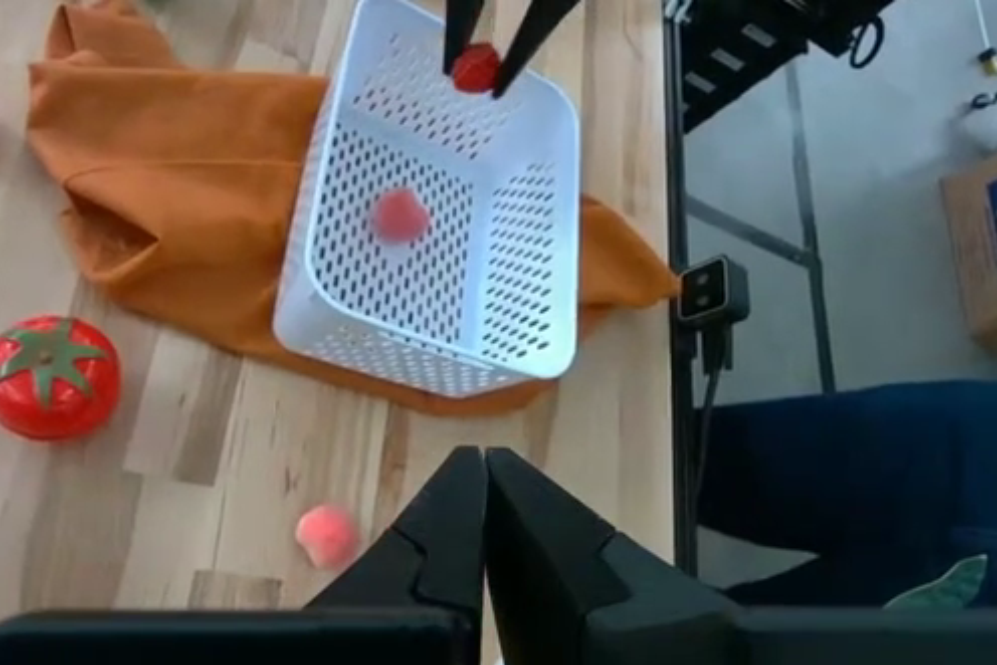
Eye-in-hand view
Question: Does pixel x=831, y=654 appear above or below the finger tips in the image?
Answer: In the image, pixel x=831, y=654 is below the finger tips.

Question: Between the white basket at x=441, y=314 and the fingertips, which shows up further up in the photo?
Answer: In the photo, the white basket at x=441, y=314 appears further up.

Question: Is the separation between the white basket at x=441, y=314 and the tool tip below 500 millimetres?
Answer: yes

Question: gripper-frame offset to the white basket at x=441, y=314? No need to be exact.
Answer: Measured from the fingertips in gripper coordinates, the white basket at x=441, y=314 lies 1 centimetre to the left, 5 centimetres down and 30 centimetres forward.

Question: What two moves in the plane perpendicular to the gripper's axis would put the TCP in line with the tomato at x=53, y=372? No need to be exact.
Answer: To center the tomato at x=53, y=372 on the tool axis, the gripper moves 17 centimetres to the left and 4 centimetres down.

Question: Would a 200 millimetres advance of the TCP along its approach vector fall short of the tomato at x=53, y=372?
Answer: no

